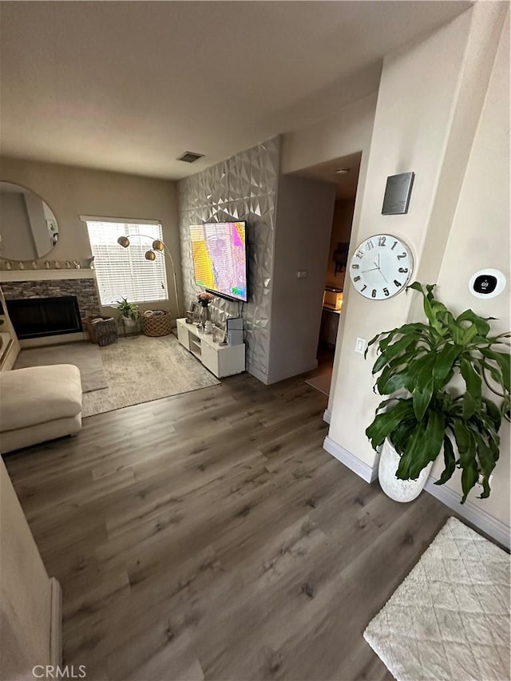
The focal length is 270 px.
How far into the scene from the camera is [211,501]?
1825mm

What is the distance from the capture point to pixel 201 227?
3891 mm

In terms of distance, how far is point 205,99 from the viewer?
1916 millimetres

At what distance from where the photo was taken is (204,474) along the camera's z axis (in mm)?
2033

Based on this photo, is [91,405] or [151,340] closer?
[91,405]

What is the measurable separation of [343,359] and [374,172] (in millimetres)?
1225

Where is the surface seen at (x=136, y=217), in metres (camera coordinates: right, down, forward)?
(-2.03, -2.09, 4.58)

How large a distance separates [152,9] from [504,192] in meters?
1.87

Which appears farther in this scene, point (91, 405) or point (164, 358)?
point (164, 358)

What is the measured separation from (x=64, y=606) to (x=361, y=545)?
1.57 metres

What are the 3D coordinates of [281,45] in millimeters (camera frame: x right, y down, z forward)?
(133, -1510, 1383)

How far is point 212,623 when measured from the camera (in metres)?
1.25

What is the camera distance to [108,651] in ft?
3.79

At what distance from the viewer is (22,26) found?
50.5 inches

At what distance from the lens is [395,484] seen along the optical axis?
1.79 m

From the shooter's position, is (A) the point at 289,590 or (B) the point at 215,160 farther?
(B) the point at 215,160

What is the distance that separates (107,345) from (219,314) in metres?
1.98

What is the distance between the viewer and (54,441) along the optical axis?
2314mm

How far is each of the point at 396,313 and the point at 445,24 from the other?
1.35m

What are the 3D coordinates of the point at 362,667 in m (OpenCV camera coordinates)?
(0.45, 1.38, 1.14)

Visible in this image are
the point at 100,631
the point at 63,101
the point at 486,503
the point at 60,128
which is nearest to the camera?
the point at 100,631

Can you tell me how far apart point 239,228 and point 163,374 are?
6.67ft

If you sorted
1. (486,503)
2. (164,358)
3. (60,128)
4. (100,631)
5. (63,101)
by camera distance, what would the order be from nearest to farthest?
(100,631), (486,503), (63,101), (60,128), (164,358)
